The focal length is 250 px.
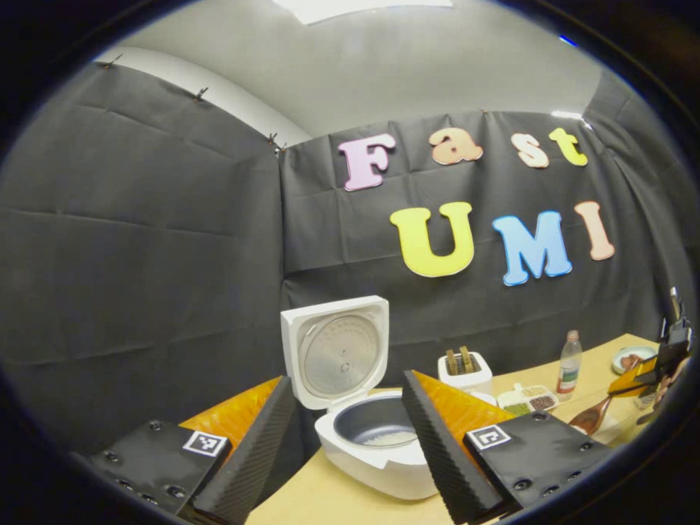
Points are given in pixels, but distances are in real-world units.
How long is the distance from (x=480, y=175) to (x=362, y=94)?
214.8 centimetres

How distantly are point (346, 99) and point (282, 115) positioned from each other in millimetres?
822

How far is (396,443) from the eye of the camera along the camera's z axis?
0.413 metres

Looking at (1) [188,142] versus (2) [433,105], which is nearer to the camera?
(1) [188,142]

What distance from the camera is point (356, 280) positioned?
1047mm

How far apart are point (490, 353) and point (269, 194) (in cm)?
136.4

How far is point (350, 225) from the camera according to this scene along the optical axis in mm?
1104

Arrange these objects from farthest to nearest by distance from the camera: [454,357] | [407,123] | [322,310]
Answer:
[407,123] → [454,357] → [322,310]

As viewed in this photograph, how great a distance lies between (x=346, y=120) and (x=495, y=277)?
9.199ft

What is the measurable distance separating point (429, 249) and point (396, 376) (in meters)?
0.625

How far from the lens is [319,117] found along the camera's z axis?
2557 millimetres

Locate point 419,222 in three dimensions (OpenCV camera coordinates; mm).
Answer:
(292, -192, 994)

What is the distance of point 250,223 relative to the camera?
1038mm

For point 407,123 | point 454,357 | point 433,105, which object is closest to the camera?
point 454,357

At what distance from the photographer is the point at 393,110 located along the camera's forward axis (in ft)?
7.727

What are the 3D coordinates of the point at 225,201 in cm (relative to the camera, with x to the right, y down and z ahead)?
(-52.5, -29.7, 91.7)

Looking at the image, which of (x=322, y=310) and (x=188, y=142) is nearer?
(x=322, y=310)

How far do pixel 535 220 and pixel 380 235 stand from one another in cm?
70.2

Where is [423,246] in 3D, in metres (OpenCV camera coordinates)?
(0.302, -0.076, 0.970)

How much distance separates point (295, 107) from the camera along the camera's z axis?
234.8cm

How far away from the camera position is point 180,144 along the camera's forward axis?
69.7 cm

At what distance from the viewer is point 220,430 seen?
0.070 m
